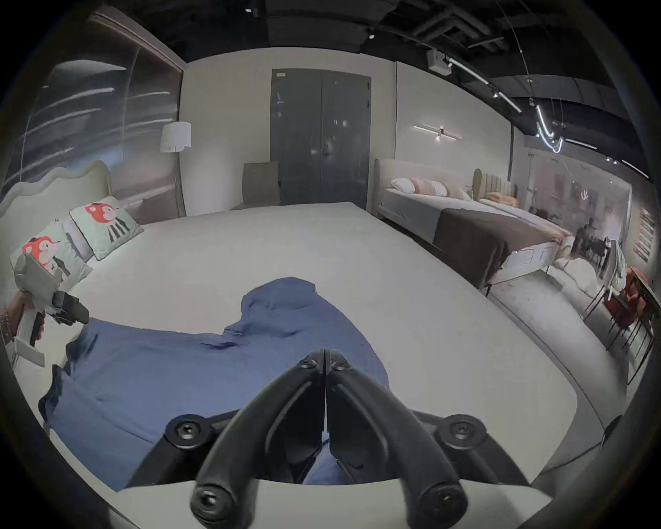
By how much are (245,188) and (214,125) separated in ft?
4.63

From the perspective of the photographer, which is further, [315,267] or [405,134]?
[405,134]

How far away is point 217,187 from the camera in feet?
7.64

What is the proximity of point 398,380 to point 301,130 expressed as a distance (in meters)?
2.94

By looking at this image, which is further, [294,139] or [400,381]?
[294,139]

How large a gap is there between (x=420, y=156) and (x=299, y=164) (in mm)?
2005

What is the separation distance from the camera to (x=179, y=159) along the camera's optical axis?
198.8cm

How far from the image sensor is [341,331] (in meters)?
0.30

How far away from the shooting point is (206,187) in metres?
2.27

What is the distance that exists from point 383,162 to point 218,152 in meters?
2.37

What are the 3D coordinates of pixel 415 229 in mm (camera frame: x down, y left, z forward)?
(-394, -930, 2005)

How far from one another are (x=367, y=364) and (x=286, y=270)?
312 mm

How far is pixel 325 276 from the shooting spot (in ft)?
1.53

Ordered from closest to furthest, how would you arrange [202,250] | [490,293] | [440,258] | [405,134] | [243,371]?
1. [243,371]
2. [202,250]
3. [490,293]
4. [440,258]
5. [405,134]

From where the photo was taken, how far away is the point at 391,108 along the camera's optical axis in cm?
231.4

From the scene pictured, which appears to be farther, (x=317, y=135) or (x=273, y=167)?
(x=317, y=135)

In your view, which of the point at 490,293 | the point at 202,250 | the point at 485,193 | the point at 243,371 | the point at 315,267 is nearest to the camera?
the point at 243,371

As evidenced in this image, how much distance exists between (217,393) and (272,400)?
0.676ft

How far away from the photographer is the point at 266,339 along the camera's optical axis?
27.6cm

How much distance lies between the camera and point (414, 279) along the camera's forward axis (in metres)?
0.46

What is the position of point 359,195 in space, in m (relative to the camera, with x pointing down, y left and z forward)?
(-1.106, -0.453, 2.936)

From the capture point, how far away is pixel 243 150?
221.6 centimetres

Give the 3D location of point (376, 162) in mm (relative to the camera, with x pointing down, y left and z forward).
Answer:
(-1561, -692, 2637)
